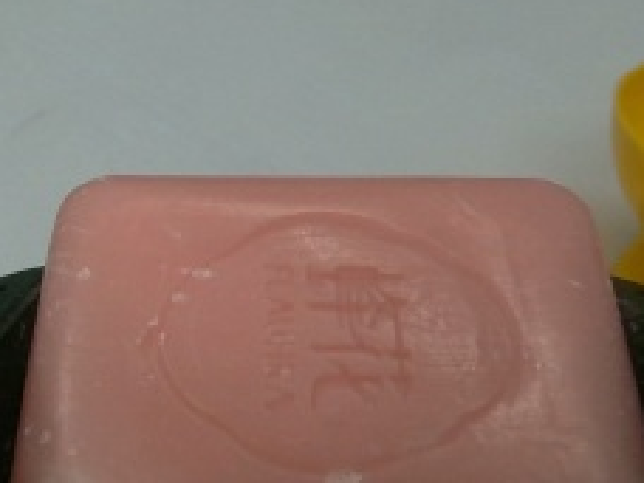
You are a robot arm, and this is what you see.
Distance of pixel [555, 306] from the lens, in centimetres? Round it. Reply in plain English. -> Looks like 8 cm.
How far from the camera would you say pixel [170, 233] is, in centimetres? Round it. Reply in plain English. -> 8 cm from the camera.
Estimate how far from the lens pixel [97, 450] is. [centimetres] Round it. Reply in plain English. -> Roughly 7 cm from the viewpoint.
